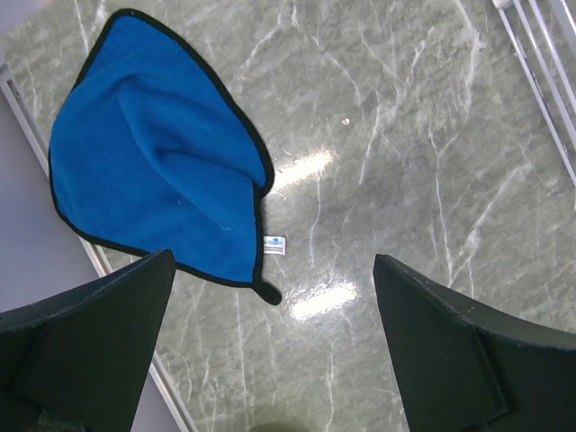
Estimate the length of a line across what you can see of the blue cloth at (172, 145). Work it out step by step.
Physical size ≈ 24.7 cm
Edges: (61, 107), (272, 180)
Size in pixels = √((272 − 61)² + (180 − 107)²) = 223 px
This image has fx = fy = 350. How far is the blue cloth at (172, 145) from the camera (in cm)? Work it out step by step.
Distance = focal length × physical size / size in pixels = 350 × 24.7 / 223 = 38.8 cm
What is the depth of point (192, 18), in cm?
37.5
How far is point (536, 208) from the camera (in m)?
0.352
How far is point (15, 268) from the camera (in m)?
0.369
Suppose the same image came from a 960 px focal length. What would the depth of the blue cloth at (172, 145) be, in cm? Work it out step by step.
Distance = focal length × physical size / size in pixels = 960 × 24.7 / 223 = 106.3 cm
